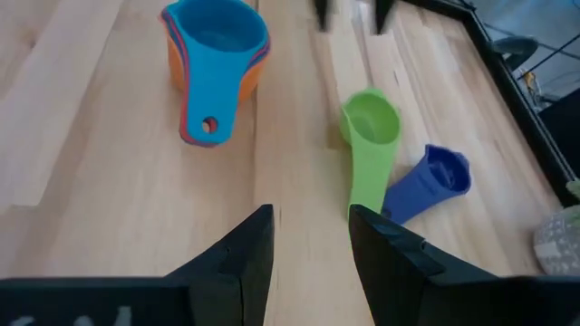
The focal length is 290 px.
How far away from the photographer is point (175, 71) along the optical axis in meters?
0.246

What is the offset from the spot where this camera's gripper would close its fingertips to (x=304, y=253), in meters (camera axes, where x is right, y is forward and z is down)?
(0.002, 0.117, 0.049)

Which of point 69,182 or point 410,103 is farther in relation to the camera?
point 410,103

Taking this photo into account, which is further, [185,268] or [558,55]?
[558,55]

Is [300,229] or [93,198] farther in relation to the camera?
[300,229]

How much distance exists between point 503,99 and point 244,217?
45.6 cm

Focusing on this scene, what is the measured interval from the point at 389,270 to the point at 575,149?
242.1 centimetres

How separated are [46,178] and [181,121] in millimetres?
97

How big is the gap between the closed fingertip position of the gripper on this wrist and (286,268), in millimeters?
122

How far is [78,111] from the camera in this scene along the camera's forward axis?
22.2 centimetres

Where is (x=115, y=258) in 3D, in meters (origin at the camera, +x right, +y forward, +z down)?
(-0.109, 0.184, 0.059)

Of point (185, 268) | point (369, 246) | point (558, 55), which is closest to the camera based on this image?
point (185, 268)

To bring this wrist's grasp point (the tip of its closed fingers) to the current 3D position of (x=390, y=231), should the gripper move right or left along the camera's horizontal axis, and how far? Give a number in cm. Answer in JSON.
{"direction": "right", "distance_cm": 1.8}

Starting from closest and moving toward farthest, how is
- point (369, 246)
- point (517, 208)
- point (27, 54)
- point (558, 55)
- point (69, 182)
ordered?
point (369, 246) < point (69, 182) < point (27, 54) < point (517, 208) < point (558, 55)

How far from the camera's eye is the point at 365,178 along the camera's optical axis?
10.19 inches

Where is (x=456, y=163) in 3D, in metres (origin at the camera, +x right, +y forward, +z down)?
(0.177, 0.307, -0.002)

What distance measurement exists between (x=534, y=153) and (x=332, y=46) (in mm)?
316

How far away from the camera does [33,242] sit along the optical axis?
0.174 metres

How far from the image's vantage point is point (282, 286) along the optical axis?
209mm

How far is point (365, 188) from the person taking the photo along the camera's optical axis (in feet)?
0.843

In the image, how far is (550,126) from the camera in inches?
76.71

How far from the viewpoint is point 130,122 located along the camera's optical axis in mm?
232

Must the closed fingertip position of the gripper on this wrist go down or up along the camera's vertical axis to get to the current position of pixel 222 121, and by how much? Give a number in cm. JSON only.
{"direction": "up", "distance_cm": 4.8}

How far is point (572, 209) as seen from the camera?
0.272 m

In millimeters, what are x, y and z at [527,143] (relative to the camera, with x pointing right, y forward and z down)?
(339, 412, -31)

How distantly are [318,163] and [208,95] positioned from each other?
0.392 feet

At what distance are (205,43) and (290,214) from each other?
6.46 inches
